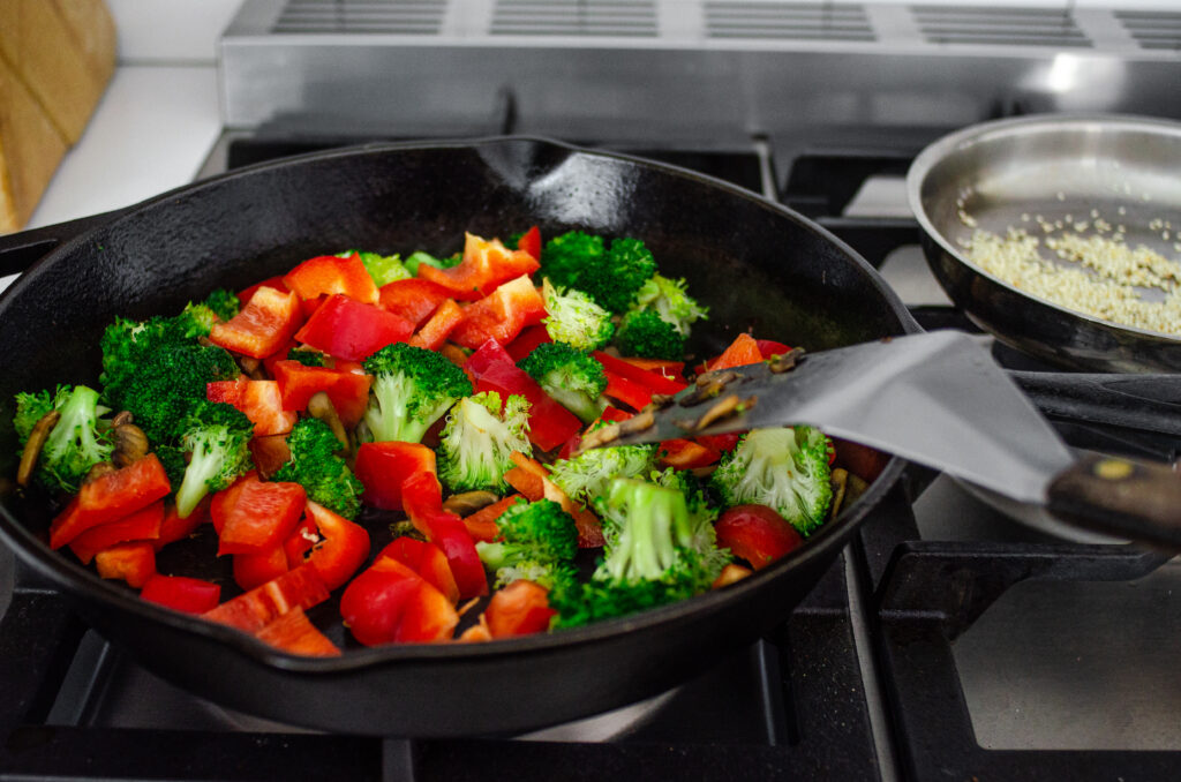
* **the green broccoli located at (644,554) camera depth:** 37.1cm.
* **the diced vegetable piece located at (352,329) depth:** 44.5cm.
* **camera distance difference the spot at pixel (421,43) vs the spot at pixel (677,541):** 22.0cm.
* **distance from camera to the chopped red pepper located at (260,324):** 45.3cm.
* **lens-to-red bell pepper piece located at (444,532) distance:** 40.2cm.
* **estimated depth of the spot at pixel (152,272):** 45.9cm.
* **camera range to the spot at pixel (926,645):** 40.1cm.
